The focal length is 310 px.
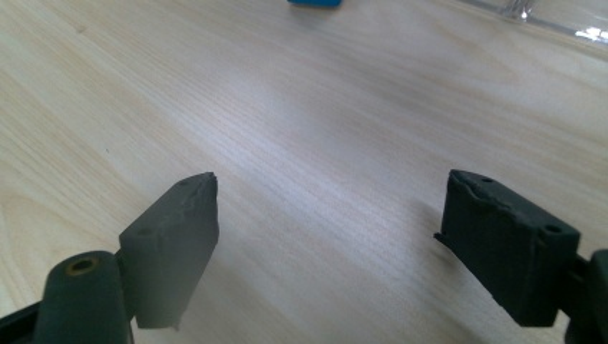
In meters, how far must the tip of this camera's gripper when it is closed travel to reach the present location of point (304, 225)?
0.02

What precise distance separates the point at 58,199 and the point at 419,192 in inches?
5.80

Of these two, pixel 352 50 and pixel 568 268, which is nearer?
pixel 568 268

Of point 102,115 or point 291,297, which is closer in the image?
point 291,297

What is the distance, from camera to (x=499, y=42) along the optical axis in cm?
14.4

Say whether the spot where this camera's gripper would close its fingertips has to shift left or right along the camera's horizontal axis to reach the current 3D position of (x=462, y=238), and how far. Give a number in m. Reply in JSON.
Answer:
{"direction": "right", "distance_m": 0.034}

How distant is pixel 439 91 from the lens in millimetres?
136

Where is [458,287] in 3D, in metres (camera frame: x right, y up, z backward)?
(0.052, -0.039, -0.104)

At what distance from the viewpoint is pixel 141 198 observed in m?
0.13

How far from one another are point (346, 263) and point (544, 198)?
76mm

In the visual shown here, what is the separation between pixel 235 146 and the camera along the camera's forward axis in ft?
0.44

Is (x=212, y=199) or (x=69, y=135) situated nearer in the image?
(x=212, y=199)

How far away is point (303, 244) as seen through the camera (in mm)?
114

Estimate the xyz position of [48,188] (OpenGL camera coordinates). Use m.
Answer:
(-0.110, -0.007, -0.133)

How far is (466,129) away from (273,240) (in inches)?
3.51

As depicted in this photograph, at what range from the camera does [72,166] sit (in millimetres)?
136

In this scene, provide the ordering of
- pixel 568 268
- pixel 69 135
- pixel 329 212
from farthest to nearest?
pixel 69 135 → pixel 329 212 → pixel 568 268

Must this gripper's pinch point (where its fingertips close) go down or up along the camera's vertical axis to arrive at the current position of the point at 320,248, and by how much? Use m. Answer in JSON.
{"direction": "down", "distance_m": 0.021}

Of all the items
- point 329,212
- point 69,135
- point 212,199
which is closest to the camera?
point 212,199

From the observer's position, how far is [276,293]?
0.11 metres

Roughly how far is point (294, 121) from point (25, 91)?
0.462ft

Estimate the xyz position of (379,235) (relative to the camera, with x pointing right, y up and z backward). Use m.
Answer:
(0.027, -0.023, -0.113)

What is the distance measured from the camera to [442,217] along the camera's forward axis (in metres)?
0.11

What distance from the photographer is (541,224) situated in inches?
2.53

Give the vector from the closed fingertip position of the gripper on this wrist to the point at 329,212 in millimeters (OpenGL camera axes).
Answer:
(1, -9, -5)

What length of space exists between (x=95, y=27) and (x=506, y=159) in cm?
21.5

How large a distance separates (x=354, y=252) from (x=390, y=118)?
59mm
